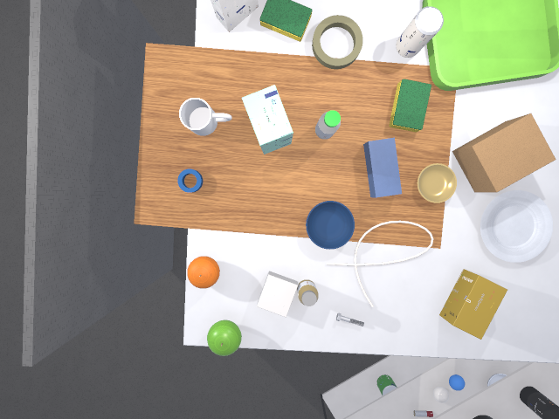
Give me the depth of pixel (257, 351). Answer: 183.5 cm
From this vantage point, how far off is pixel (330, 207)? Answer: 88.7 cm
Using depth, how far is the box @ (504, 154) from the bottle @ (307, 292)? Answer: 47.8 cm
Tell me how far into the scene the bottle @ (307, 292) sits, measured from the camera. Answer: 81.7 cm
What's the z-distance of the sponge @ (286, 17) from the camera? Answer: 84.9 cm
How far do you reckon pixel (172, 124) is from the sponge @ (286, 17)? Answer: 33.4 cm
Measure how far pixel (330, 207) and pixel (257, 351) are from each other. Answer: 117.1 cm
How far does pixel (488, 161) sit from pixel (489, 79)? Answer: 19.0 cm
